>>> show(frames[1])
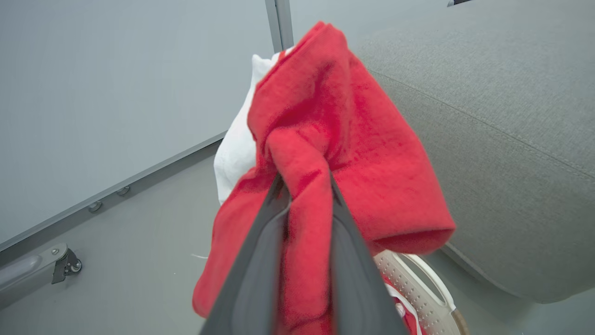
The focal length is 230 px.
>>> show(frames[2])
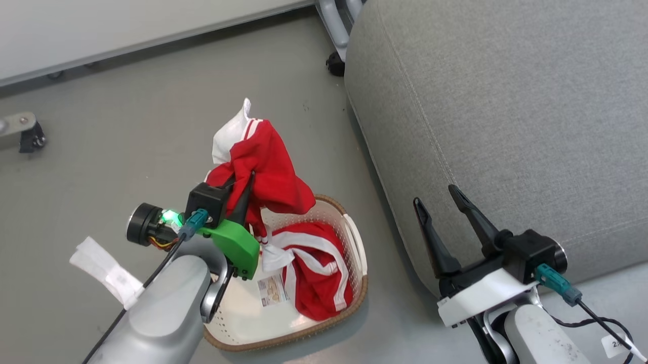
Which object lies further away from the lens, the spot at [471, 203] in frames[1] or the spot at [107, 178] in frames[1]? the spot at [107, 178] in frames[1]
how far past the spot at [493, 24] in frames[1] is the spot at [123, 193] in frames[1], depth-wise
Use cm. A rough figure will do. 28 centimetres
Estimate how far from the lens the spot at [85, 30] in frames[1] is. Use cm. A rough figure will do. 43 centimetres
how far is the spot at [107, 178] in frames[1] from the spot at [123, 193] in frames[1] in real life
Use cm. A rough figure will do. 12 centimetres
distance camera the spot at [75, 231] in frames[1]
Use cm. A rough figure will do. 62 centimetres
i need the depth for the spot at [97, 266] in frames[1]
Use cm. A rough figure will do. 55 centimetres
